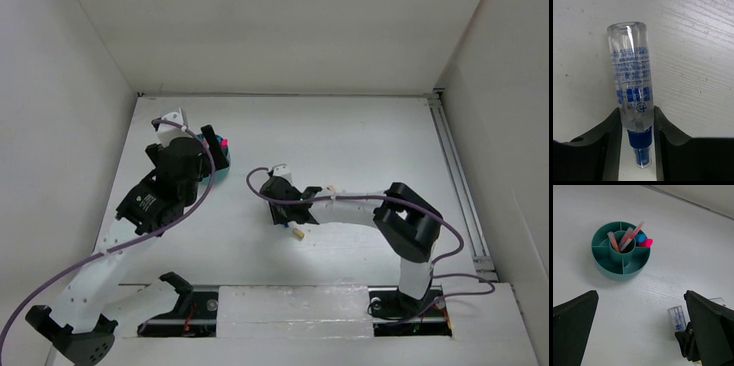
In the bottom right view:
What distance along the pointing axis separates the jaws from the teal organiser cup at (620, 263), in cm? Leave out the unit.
19.3

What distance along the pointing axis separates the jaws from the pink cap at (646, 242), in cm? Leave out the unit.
21.9

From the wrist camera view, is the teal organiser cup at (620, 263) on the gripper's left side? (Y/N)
Y

